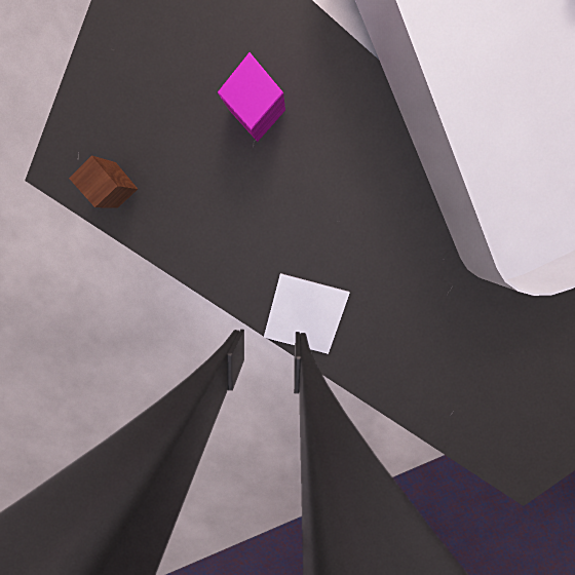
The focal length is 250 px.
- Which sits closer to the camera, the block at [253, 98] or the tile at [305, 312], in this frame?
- the block
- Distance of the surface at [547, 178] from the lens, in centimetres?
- Around 19.9 cm.
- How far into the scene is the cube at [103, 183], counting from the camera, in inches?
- Roughly 7.5 in.
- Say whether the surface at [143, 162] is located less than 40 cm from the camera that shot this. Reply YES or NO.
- YES
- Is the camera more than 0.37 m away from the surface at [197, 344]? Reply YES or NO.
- NO
